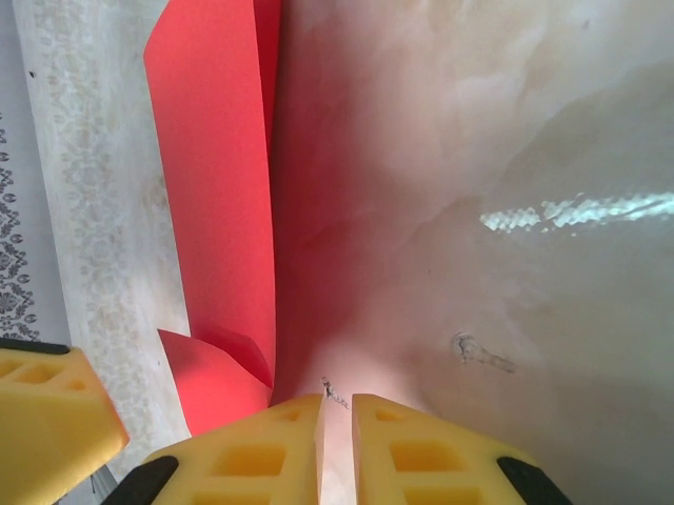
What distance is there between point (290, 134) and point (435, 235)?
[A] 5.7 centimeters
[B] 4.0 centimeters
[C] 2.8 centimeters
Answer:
[A] 5.7 centimeters
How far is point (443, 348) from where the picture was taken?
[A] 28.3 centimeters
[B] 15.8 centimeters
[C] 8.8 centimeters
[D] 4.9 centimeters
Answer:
[C] 8.8 centimeters
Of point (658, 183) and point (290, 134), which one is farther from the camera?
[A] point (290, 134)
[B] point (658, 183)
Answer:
[A] point (290, 134)
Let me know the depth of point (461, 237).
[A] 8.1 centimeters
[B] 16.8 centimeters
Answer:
[A] 8.1 centimeters
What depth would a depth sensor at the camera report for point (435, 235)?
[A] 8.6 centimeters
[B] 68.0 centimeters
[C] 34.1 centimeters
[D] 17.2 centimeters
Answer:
[A] 8.6 centimeters
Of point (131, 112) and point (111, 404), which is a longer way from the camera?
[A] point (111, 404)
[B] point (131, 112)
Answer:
[B] point (131, 112)
